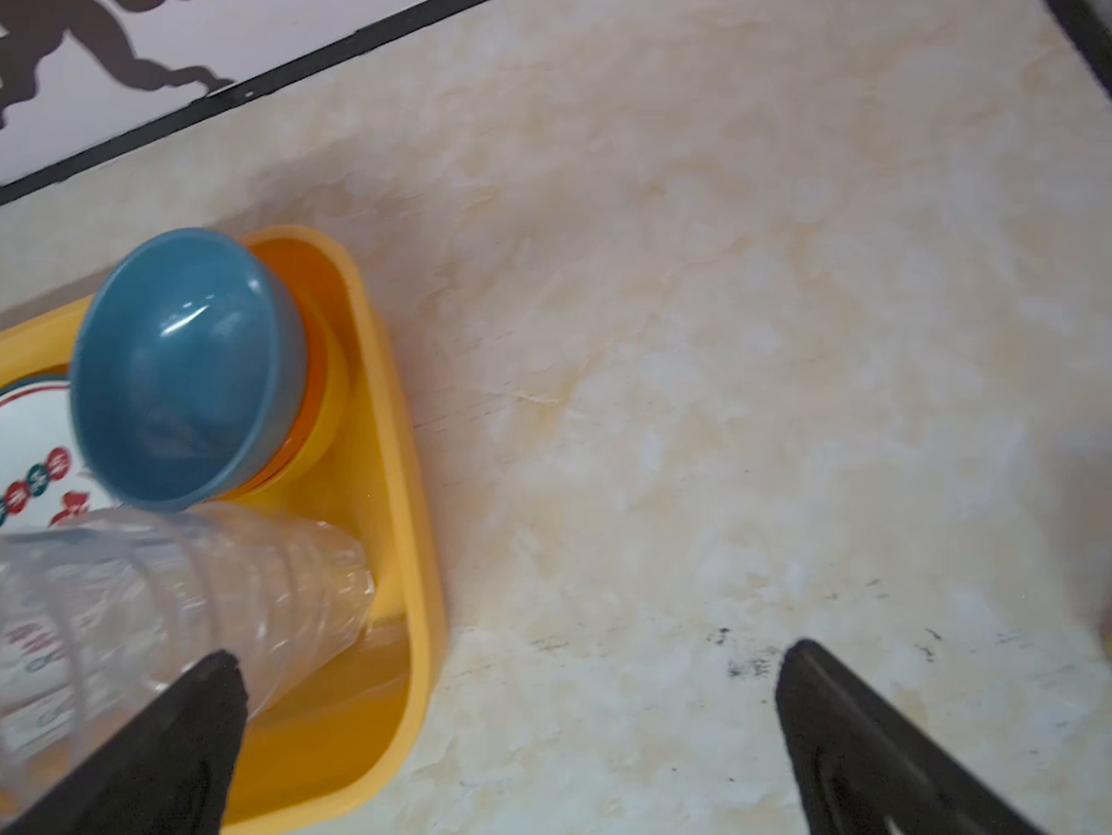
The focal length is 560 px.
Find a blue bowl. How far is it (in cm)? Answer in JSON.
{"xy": [188, 367], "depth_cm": 27.9}
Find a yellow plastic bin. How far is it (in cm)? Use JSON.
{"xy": [326, 746], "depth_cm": 26.4}
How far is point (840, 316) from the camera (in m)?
0.287
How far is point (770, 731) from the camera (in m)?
0.250
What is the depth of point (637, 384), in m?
0.301
